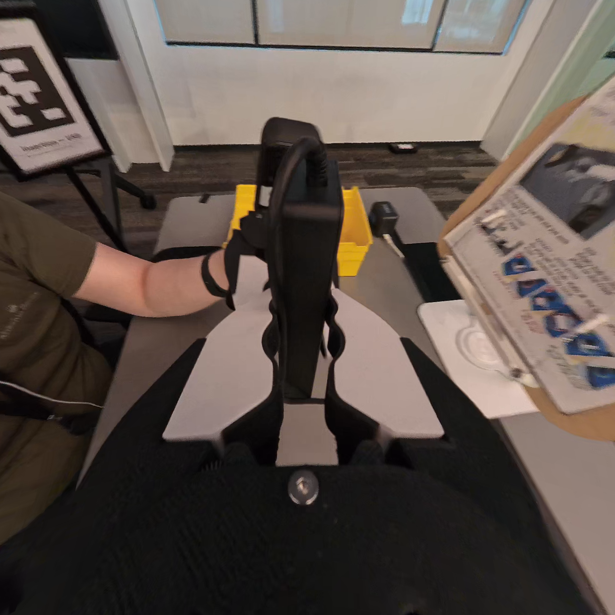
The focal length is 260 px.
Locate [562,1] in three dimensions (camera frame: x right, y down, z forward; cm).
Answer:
(205.1, -246.1, 207.4)

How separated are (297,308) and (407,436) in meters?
0.069

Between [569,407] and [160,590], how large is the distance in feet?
1.188

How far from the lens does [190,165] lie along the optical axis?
2.412 meters

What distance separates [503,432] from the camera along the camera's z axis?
0.389 meters

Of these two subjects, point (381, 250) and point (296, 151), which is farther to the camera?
point (381, 250)

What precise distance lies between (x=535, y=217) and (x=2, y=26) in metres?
1.060

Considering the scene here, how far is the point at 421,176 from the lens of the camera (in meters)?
2.451

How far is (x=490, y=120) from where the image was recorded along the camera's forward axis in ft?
9.130

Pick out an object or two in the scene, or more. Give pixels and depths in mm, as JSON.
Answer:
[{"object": "instruction board", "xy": [549, 266], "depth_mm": 298}, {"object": "hub", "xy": [306, 266], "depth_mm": 101}, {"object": "yellow bin", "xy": [354, 233], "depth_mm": 591}, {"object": "black adapter", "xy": [384, 213], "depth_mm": 625}]

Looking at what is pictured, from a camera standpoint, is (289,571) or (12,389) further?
(12,389)

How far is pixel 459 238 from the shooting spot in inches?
15.92

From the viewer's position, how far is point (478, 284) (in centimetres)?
36.3

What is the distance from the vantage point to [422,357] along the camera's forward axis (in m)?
0.086

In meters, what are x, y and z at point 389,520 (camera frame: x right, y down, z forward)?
(0.014, 0.038, 0.046)

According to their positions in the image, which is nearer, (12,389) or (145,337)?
(12,389)

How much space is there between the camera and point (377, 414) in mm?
68

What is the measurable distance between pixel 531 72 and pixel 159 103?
11.042 ft
